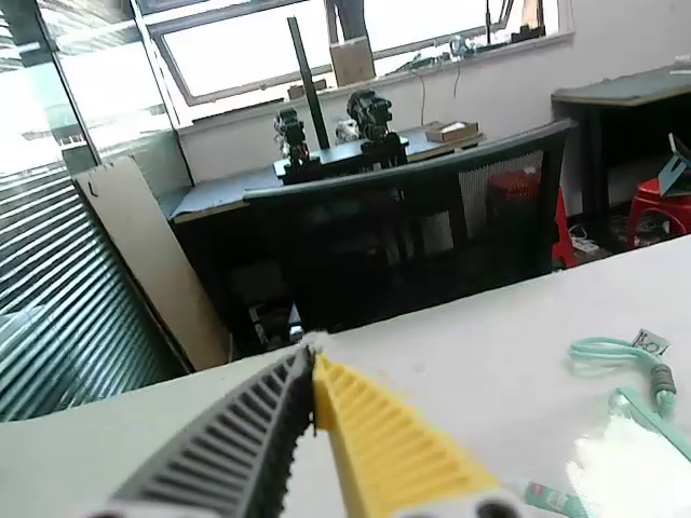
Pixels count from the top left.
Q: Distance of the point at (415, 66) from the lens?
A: 207.0 cm
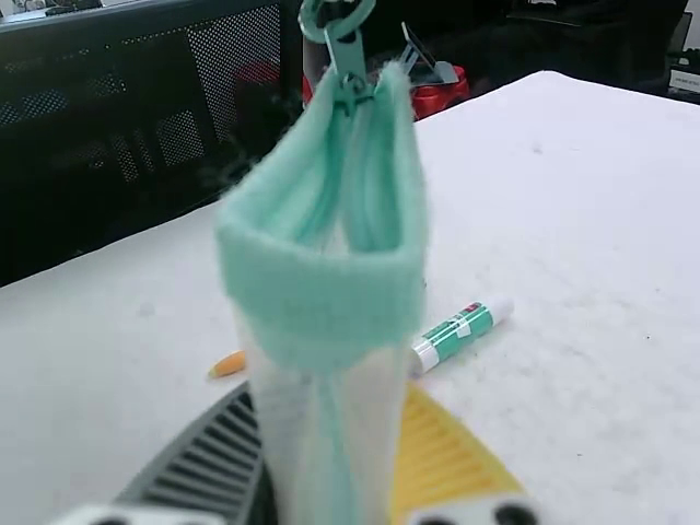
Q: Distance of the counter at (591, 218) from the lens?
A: 40.8 cm
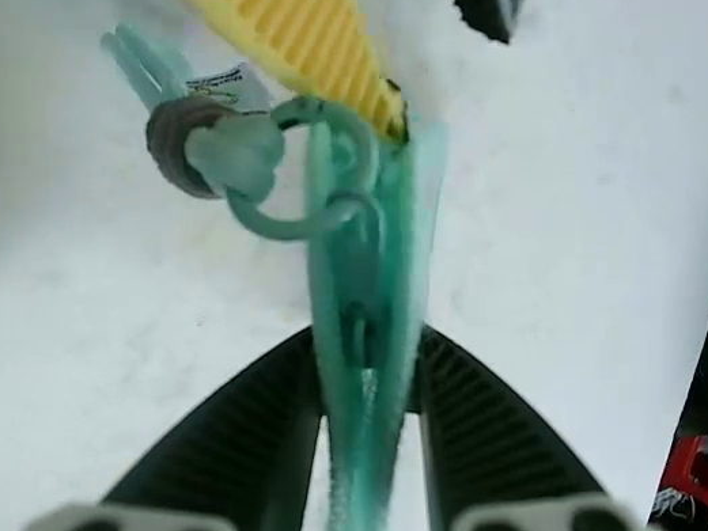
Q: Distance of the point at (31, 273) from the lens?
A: 20.4 cm
